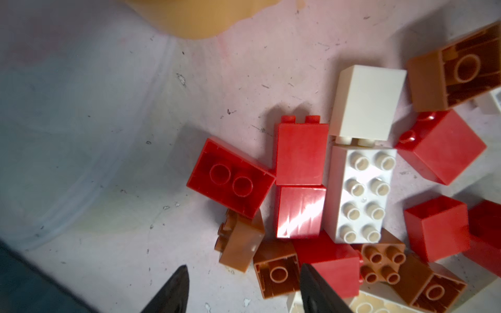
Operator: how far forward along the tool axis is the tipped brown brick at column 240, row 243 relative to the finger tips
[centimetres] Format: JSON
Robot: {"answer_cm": 2.0}
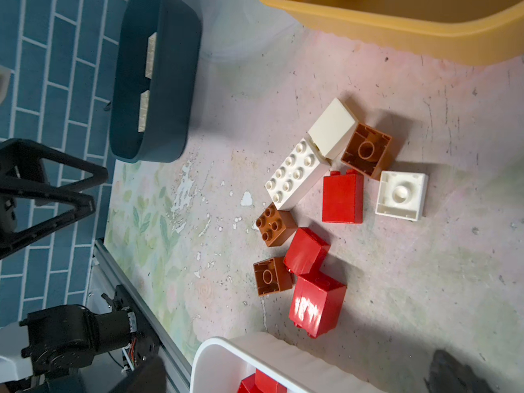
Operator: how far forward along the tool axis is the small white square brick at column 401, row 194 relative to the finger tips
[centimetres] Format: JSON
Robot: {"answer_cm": 12.6}
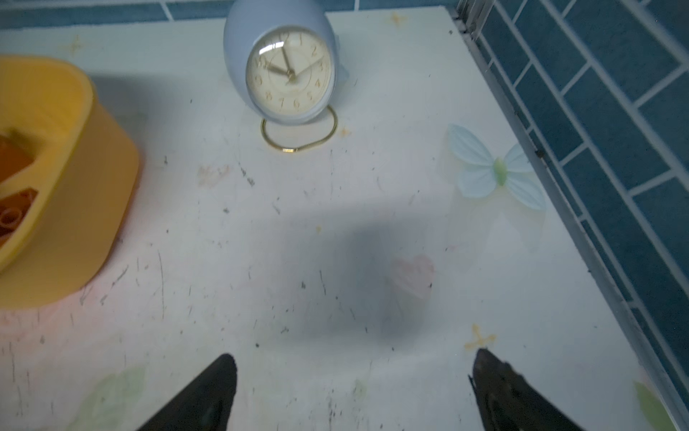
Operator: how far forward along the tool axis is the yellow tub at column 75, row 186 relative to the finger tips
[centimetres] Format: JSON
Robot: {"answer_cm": 8.0}
